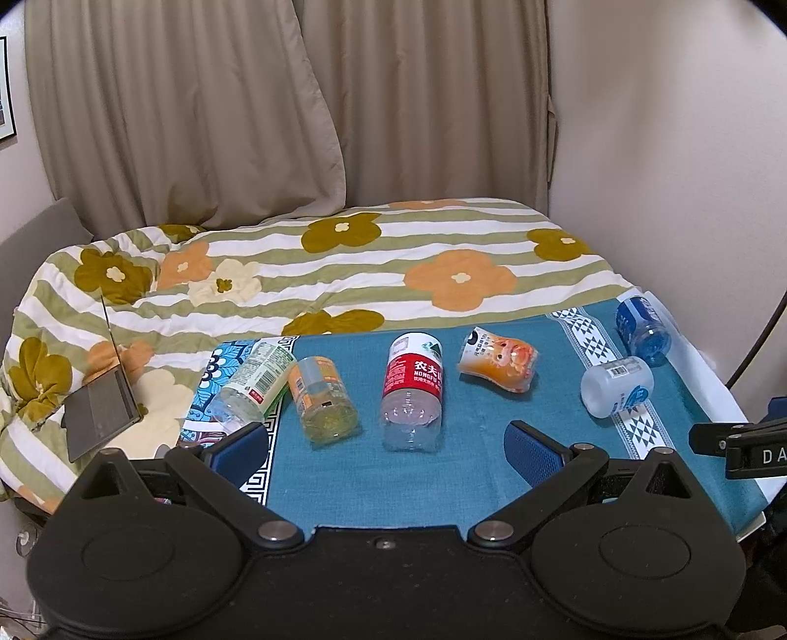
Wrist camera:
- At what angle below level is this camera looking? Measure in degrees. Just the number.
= 38
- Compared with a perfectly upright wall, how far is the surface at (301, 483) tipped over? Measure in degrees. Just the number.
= 90
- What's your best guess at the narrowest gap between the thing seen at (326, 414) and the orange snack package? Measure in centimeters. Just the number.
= 12.6
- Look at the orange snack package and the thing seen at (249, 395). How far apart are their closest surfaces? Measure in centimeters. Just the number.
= 18.8
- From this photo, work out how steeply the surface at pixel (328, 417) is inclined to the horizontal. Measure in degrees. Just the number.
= 85
